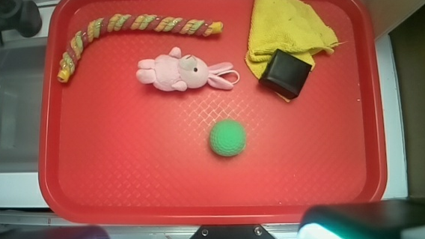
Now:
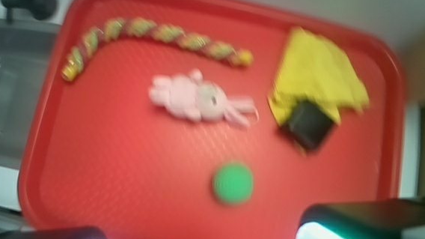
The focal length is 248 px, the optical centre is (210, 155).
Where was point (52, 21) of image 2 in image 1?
[39, 35]
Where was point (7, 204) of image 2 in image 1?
[32, 204]
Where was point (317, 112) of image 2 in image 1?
[291, 60]
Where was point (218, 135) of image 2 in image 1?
[206, 99]
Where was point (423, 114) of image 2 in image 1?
[393, 41]
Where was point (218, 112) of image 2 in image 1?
[201, 80]
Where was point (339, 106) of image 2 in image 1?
[311, 52]
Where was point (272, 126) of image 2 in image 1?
[253, 82]
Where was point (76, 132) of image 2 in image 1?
[81, 126]
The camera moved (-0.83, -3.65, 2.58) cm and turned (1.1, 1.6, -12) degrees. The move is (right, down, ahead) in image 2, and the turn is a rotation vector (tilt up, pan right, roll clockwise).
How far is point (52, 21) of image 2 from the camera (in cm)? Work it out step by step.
In image 1: (39, 35)
Lens distortion: too large to triangulate
Estimated depth: about 27.9 cm
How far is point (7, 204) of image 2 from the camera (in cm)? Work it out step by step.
In image 1: (32, 204)
Lens distortion: too large to triangulate
Estimated depth: about 25.9 cm
